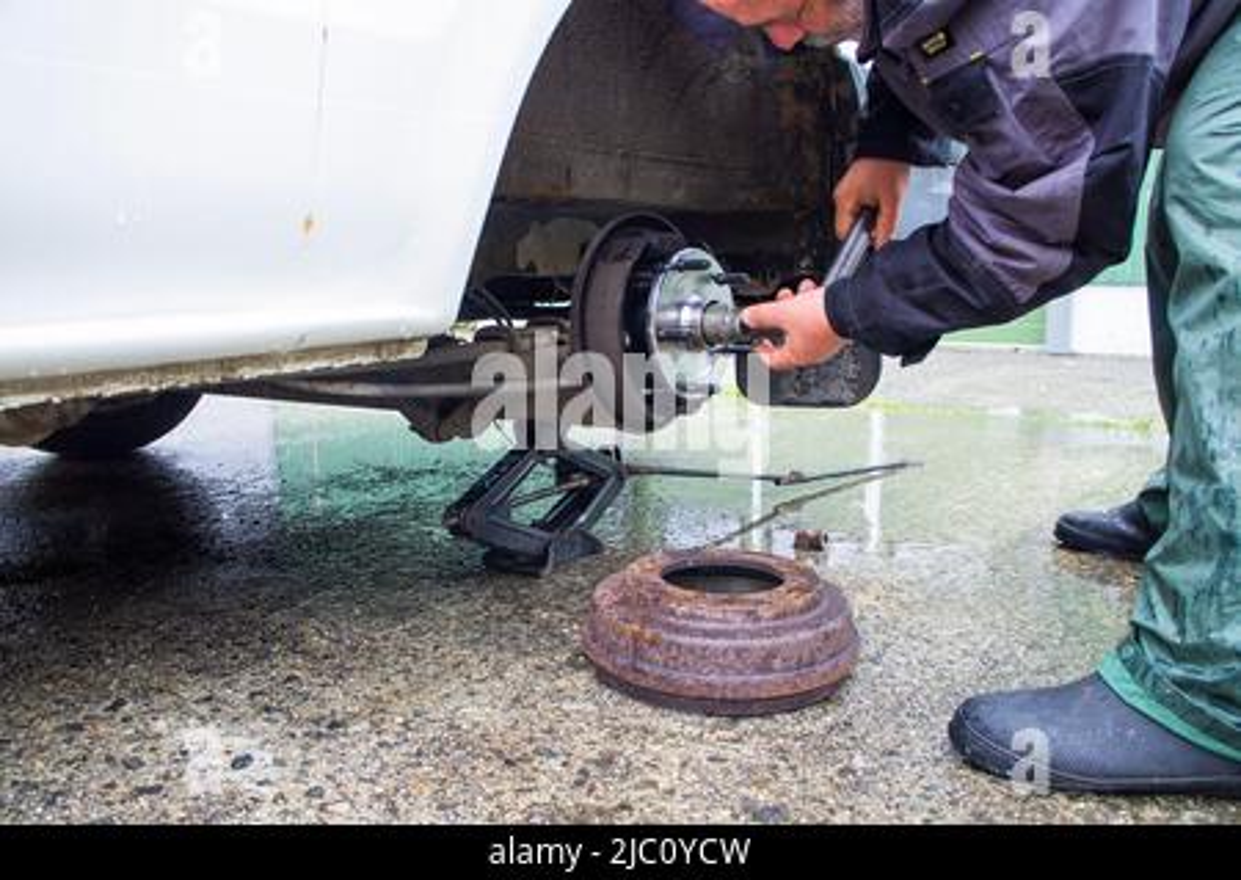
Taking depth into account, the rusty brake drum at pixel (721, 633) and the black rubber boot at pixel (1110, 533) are 0.8 m apart.
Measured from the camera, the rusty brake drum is 1.9 m away.
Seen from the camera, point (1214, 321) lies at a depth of 1.7 m.
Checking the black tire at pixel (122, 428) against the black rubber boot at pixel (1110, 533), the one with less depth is the black rubber boot.
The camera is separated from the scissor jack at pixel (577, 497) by 2.5 m.
